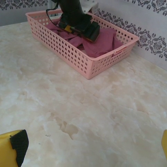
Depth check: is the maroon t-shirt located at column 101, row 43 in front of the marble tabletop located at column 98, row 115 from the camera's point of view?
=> no
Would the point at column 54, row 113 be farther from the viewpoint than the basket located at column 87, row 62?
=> no
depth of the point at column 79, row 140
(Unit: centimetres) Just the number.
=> 27.8
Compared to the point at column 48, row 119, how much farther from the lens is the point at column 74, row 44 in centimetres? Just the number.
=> 17.1
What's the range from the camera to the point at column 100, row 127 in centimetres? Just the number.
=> 30.5
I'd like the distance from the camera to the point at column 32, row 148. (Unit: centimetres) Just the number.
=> 25.8
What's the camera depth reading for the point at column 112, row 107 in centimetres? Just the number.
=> 34.9
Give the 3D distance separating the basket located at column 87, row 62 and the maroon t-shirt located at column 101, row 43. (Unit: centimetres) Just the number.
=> 15.6
